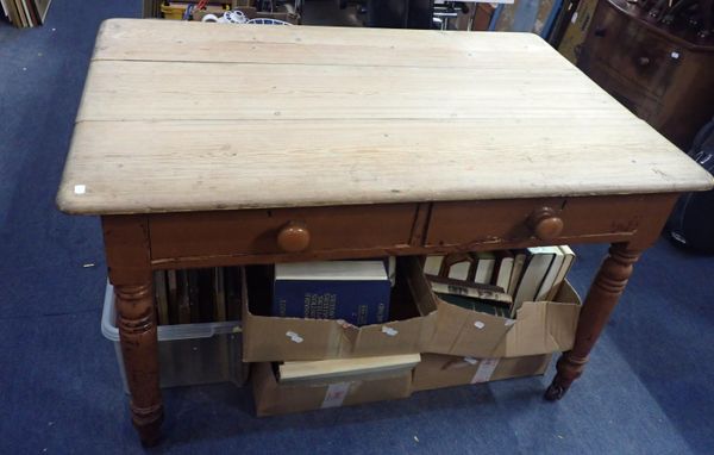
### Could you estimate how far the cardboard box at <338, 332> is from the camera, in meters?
2.13

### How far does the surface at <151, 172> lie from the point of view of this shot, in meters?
1.77

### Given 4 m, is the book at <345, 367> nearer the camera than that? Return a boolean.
True

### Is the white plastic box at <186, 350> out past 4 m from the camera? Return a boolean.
False

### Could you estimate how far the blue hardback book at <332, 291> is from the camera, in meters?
2.09

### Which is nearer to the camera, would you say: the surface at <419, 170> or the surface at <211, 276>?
surface at <419, 170>

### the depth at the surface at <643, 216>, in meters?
2.05

